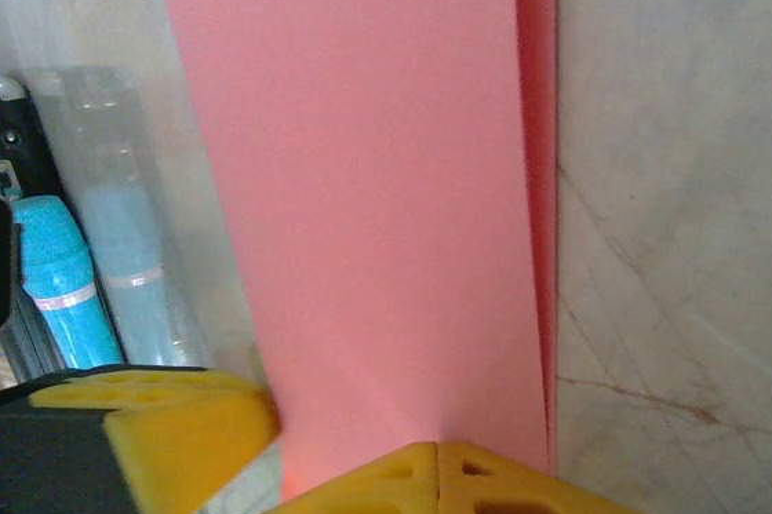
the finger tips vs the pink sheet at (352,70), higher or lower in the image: lower
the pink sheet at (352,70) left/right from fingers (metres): left: 0.012
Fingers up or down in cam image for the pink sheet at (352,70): up
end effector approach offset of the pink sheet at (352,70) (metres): 0.007
